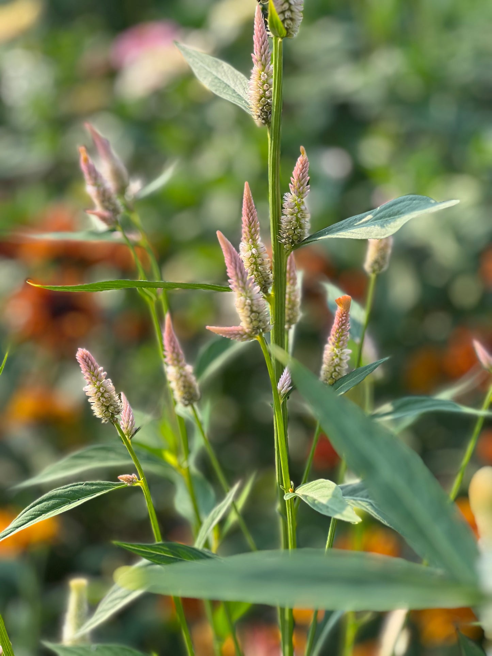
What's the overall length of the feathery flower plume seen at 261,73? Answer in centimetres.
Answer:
5.1
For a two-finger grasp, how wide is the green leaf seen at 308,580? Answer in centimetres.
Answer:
1.7
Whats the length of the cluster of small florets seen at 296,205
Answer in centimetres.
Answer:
4.4
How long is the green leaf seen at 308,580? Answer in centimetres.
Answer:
10.6
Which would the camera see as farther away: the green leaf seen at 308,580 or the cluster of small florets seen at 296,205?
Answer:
cluster of small florets
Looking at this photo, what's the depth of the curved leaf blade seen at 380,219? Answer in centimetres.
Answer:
42.3
